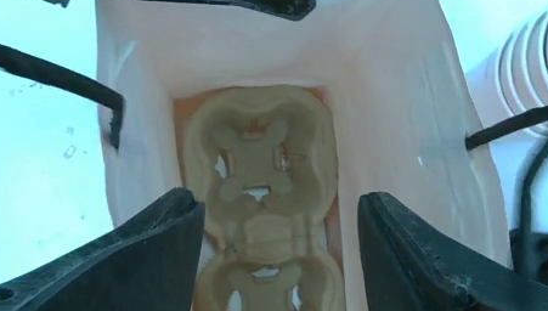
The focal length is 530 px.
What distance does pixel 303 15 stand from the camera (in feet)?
0.644

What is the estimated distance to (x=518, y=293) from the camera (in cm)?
7.5

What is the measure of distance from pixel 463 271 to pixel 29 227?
0.396 m

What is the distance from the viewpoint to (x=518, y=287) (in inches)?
3.15

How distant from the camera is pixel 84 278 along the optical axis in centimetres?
8.3

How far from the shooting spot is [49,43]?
42.8 cm

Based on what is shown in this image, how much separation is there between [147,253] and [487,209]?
12.7 cm

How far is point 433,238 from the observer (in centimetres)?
10.3

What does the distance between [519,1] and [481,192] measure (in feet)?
1.139

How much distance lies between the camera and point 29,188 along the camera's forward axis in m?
0.417

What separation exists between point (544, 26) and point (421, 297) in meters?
0.259

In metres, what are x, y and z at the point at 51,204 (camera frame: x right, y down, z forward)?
(-0.173, 0.038, 0.417)

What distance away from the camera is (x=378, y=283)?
0.411 ft

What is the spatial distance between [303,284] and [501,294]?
0.951 feet

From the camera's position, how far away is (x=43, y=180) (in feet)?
1.371

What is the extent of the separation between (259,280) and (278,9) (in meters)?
0.213

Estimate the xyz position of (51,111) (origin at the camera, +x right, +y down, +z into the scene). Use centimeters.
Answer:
(-17.7, -3.5, 42.3)

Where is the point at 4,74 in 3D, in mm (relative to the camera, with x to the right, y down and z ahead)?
(-216, -65, 424)
